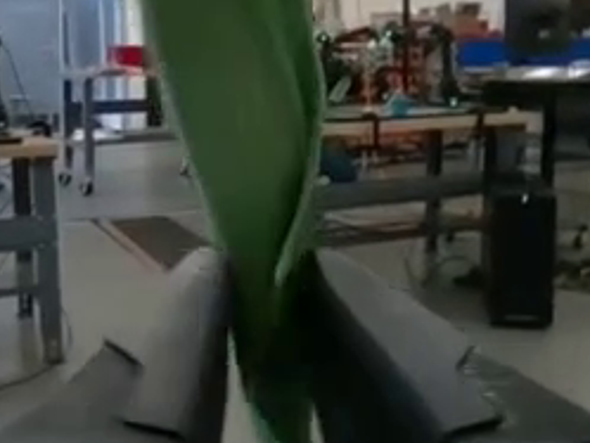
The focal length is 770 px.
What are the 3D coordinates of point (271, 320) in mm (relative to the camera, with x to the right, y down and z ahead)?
(-3, 13, 101)

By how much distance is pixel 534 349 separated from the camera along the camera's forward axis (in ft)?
10.53

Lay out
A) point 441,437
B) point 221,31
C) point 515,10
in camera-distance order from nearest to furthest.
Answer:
point 441,437 → point 221,31 → point 515,10

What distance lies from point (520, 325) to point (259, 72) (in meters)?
3.52

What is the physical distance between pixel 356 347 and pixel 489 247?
3558 mm

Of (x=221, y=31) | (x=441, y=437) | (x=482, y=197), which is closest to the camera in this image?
(x=441, y=437)

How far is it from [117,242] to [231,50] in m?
4.58

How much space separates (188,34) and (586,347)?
3.39 meters

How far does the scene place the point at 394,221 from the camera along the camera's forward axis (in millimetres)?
4564

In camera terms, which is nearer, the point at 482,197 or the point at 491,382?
the point at 491,382

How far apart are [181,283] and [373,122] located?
365.2cm

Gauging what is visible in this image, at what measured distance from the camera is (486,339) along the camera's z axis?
10.824 ft

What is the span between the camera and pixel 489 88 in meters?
4.38

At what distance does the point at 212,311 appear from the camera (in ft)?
0.27

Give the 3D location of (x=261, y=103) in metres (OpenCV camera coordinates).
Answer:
(-0.004, -0.014, 0.092)

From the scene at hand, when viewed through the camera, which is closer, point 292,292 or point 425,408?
point 425,408

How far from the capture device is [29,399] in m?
2.70

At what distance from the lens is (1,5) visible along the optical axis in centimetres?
481.3

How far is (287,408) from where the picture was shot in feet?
0.34

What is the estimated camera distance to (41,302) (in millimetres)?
3093

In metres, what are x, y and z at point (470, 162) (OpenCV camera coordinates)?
(0.942, -0.333, 4.327)

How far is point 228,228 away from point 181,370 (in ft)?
0.10

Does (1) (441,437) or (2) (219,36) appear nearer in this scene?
(1) (441,437)
